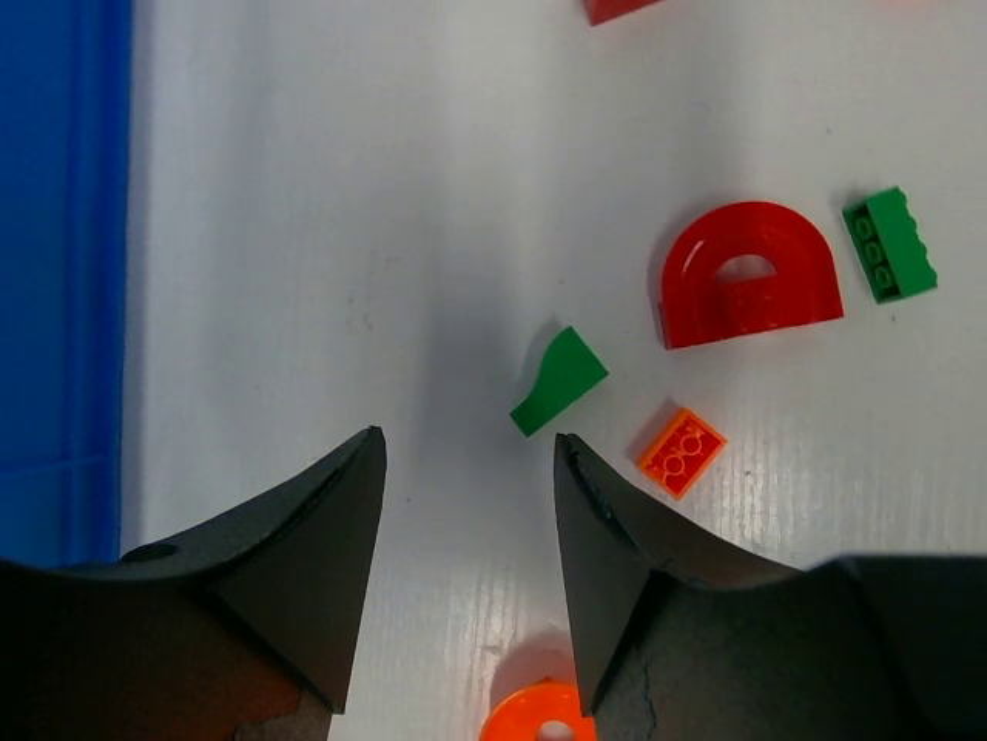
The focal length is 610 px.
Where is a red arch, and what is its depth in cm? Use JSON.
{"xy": [751, 278], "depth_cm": 18.2}
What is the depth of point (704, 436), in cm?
18.5
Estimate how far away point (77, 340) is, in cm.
19.7
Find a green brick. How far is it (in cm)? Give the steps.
Pixel: (890, 244)
Edges: (869, 197), (909, 296)
Span in pixels = √((909 − 869)² + (296 − 197)²) = 107 px
Actual span ≈ 3.1 cm
Distance = focal length × actual span / span in pixels = 610 × 3.1 / 107 = 17.7 cm
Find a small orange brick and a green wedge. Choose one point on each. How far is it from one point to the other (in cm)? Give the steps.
Small orange brick: pixel (680, 451), depth ≈ 18.6 cm
Green wedge: pixel (559, 380), depth ≈ 18.4 cm
Offset across the image ≈ 4.4 cm
Depth offset = 18.6 − 18.4 = 0.2 cm
Straight-line distance = √(offset across the image² + depth offset²) = √(4.4² + 0.2²) = 4.4 cm
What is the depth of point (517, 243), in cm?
19.9
